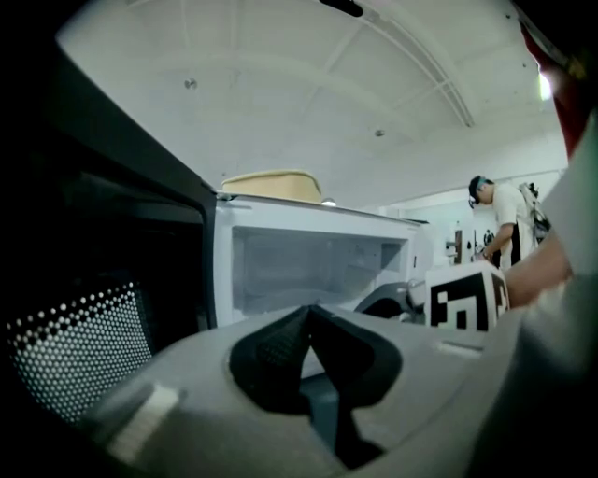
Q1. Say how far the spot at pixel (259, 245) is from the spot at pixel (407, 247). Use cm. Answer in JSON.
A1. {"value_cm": 35.6}

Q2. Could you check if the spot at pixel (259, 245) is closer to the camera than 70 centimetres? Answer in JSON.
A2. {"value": true}

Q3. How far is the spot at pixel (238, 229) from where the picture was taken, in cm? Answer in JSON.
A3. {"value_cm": 13.3}

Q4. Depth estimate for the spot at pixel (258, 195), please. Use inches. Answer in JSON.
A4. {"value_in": 5.1}

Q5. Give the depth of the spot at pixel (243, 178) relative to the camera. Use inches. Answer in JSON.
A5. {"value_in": 7.4}

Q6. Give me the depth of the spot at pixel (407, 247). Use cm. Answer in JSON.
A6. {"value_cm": 23.3}

